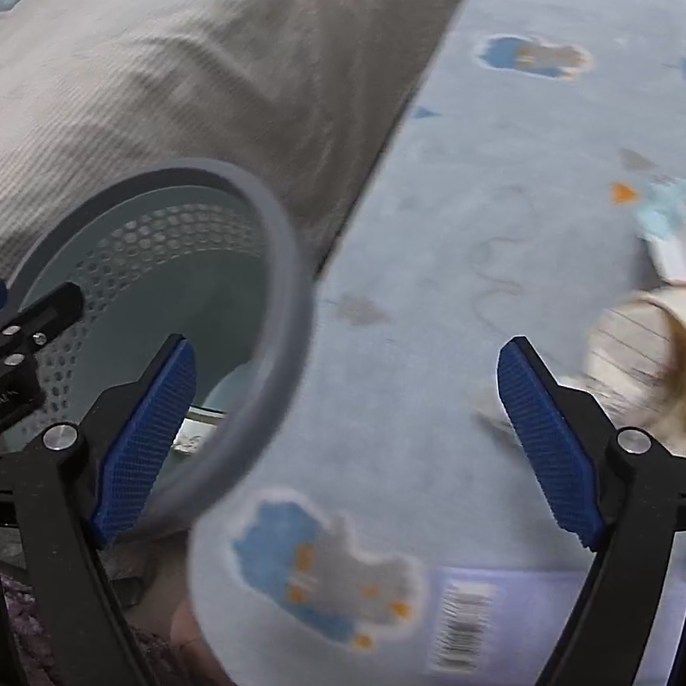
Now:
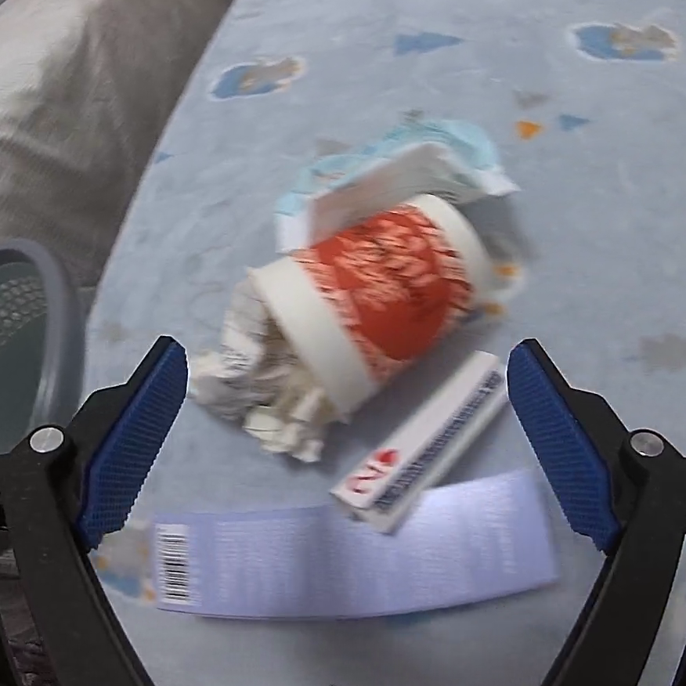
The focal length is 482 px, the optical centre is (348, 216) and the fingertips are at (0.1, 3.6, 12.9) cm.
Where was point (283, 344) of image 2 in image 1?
[670, 389]
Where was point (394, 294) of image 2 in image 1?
out of view
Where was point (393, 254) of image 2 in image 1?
out of view
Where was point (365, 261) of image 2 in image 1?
out of view
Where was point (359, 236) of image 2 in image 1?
out of view
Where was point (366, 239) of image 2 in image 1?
out of view
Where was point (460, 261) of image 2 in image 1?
out of view
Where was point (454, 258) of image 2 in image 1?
out of view
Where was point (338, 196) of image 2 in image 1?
out of view
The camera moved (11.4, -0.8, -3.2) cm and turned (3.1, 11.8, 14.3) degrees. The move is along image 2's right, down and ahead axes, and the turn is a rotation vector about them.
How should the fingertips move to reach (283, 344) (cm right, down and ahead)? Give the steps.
Match in image 1: (670, 389)
Lens distortion: too large to triangulate
Depth ≈ 17.8 cm
Right of the camera ≈ -2.5 cm
Down from the camera ≈ 4.9 cm
Offset = (right, down, depth) - fingertips = (-2.5, 4.9, 17.8) - (0.1, 3.6, 12.9) = (-2.6, 1.3, 4.9) cm
Is that point where the fingertips would close? no
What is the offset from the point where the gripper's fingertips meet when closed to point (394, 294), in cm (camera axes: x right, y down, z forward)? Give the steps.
Match in image 1: out of view, so can't triangulate
Depth ≈ 16.6 cm
Right of the camera = (x - centre x) · depth / focal length = (394 - 348) · 16.6 / 482 = 1.6 cm
Down from the camera = (y - centre y) · depth / focal length = (294 - 216) · 16.6 / 482 = 2.7 cm
Offset = (right, down, depth) - fingertips = (1.6, 2.7, 16.6) - (0.1, 3.6, 12.9) = (1.5, -0.9, 3.7) cm
Is that point where the fingertips would close? no
